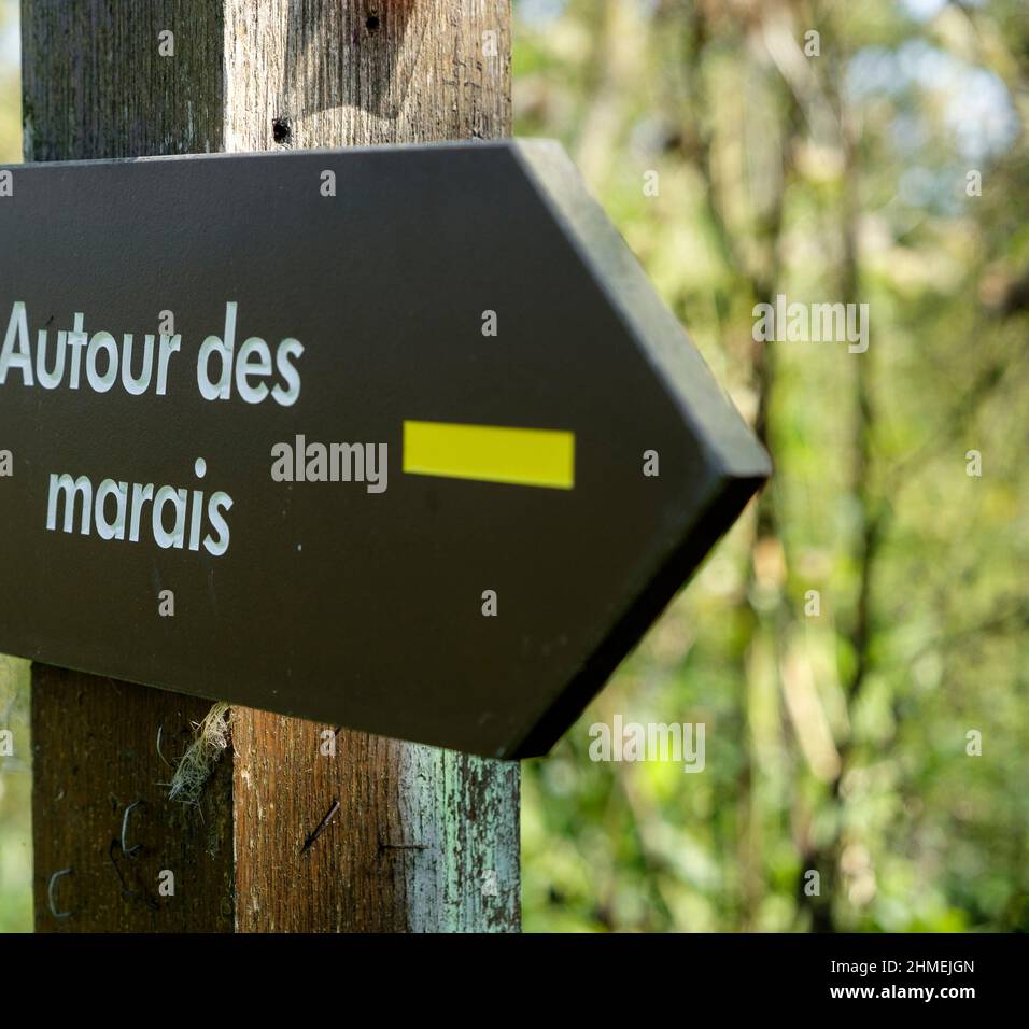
Q1. Taking depth into account, what's the distance between the brown directional sign at <271, 427> and the surface at <349, 203>? Give it in meters. Digits only.
A1. 0.068

Q2. Is the surface at <407, 868> more in the foreground than the yellow rectangle marker? Return a boolean.
A2. False

Q3. How far is the surface at <151, 615> to the yellow rectangle marker at <489, 454>? Give it in meters. Digits only.
A3. 0.142

Q4. Depth estimate for the brown directional sign at <271, 427>, please. Give it in meters. Digits only.
A4. 0.582

Q5. How much is the distance from the surface at <322, 101> to the surface at <407, 868>? Give it in meters. Digits only.
A5. 0.245

Q6. Does the surface at <151, 615> sit beyond the 1 m mark from the camera? Return a boolean.
A6. False

Q7. Depth reading at the surface at <349, 203>? Give it in meters. Digits only.
A7. 0.564

